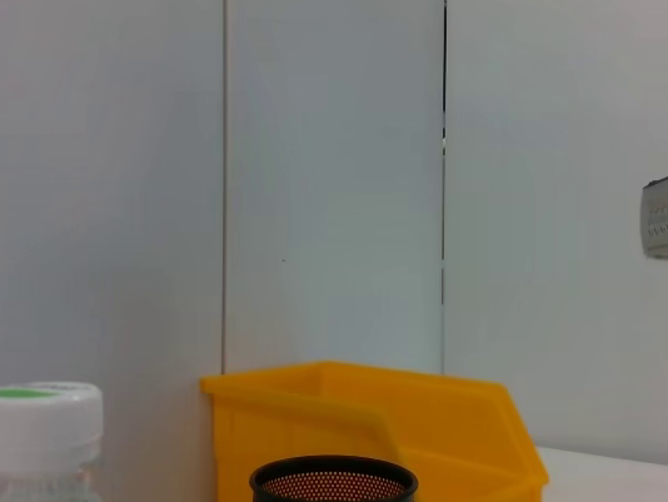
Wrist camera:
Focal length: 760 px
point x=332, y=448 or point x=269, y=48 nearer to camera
point x=332, y=448
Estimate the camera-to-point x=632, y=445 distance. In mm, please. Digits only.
841
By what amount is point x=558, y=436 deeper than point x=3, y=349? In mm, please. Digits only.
437
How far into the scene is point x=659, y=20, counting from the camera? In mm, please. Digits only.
824
